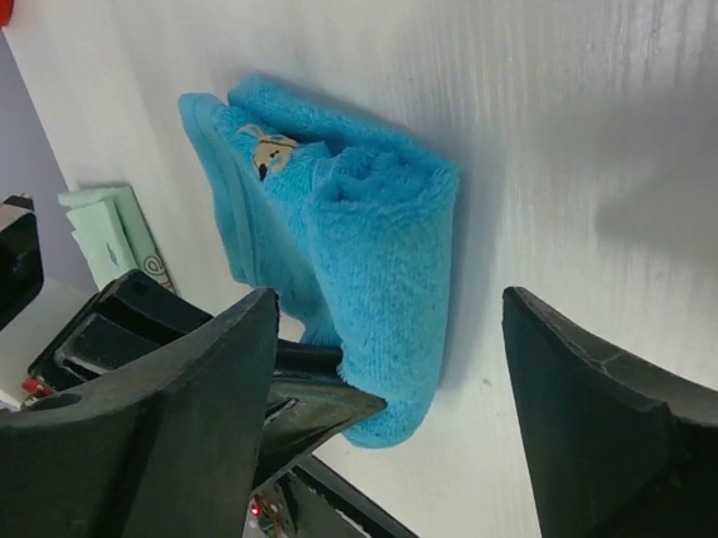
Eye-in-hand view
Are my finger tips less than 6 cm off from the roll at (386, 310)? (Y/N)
Y.
